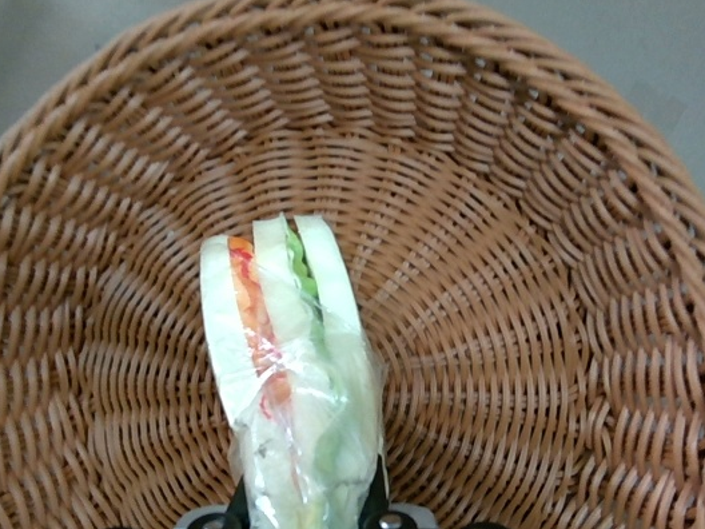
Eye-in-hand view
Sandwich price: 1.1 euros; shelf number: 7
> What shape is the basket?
Round, like a bowl
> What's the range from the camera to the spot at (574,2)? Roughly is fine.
23 centimeters
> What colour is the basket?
The basket is brown.
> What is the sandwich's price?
The sandwich costs 1.1 euros.
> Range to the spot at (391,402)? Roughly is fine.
22 centimeters
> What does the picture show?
A gripper holds a sandwich in clear plastic wrap over a round, brown woven basket.
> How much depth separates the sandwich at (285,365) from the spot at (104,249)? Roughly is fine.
8 centimeters
